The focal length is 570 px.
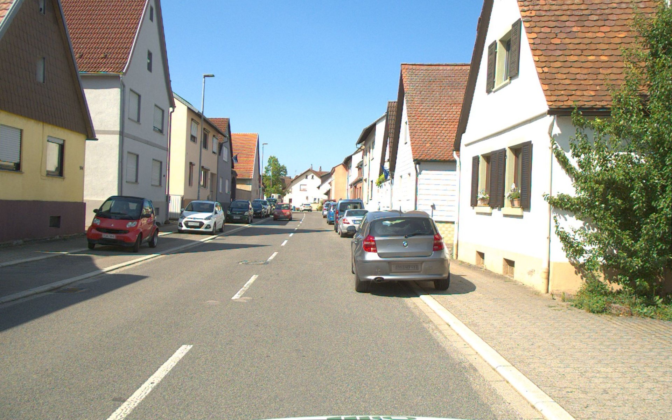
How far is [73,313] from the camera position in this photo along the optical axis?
7.89 m

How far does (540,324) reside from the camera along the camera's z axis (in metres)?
7.38

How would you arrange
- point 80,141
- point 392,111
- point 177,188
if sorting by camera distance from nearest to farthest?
point 80,141 → point 392,111 → point 177,188

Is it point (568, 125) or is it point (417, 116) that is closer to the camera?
point (568, 125)

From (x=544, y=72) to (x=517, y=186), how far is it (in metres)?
2.69

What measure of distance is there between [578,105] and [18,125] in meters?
15.2

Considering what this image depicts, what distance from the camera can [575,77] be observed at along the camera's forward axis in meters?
10.2

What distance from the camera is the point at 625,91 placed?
30.0ft

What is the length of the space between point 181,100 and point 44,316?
31.1m

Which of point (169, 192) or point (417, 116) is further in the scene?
point (169, 192)

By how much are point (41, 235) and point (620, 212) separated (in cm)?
1655

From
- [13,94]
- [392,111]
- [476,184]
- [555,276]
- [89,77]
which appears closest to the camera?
[555,276]

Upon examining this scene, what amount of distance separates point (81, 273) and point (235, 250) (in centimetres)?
718

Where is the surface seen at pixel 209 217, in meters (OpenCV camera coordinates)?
(-6.16, 0.48, 26.34)

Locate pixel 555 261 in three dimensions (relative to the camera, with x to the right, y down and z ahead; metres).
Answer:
(3.78, 0.93, 9.98)

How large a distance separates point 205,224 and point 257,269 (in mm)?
13033

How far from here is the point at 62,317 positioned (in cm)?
765

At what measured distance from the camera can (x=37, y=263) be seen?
13.1 metres

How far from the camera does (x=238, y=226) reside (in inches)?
1392

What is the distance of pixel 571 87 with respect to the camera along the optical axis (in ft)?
33.0

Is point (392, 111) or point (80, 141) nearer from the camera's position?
point (80, 141)

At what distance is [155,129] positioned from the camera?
30058 mm

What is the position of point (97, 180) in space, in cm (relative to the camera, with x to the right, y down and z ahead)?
(-1065, -107, 2466)
